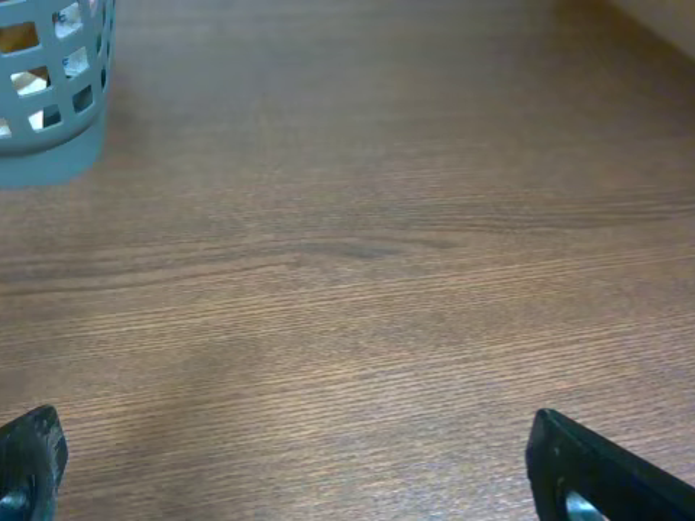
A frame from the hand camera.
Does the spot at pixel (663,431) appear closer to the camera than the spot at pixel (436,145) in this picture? yep
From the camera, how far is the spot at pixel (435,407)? It's roughly 9 inches from the lens.
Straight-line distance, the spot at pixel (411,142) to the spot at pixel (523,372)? Somewhere around 8 inches.
